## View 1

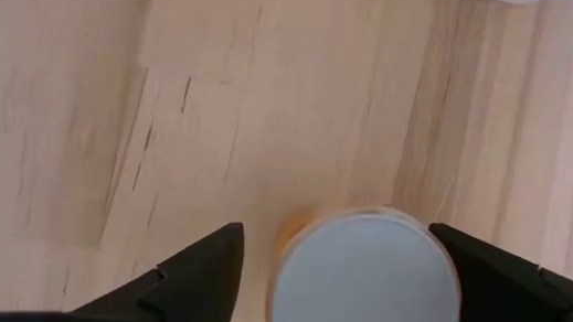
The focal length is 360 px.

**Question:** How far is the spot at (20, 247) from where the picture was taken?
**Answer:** Estimated at 5.4 in.

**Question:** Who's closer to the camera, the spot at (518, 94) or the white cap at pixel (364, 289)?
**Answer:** the white cap at pixel (364, 289)

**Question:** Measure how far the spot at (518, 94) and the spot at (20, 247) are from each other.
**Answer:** 8.4 in or so.

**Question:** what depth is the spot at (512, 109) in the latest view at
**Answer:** Maybe 6.1 in.

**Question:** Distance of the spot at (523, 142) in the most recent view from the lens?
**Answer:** Estimated at 6.1 in.

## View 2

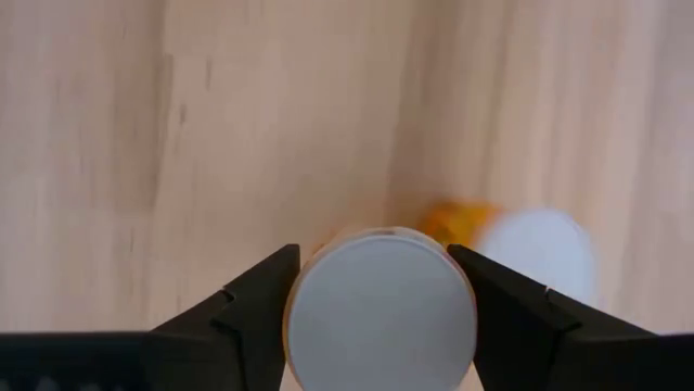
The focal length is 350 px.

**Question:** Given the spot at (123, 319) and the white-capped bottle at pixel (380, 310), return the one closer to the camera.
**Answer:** The white-capped bottle at pixel (380, 310) is closer to the camera.

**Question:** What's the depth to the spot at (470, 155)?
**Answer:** Around 7.3 in.

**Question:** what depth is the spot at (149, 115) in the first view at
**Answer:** Estimated at 5.6 in.

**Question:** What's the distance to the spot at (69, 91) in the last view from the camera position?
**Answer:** I'd say 6.1 in.

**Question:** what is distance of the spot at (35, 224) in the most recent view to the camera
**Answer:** The camera is 6.2 in from the spot at (35, 224) in the most recent view.

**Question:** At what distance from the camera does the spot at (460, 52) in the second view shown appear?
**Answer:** The depth is 7.0 in.

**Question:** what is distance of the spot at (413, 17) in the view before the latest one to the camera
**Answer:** Looks like 6.0 in.

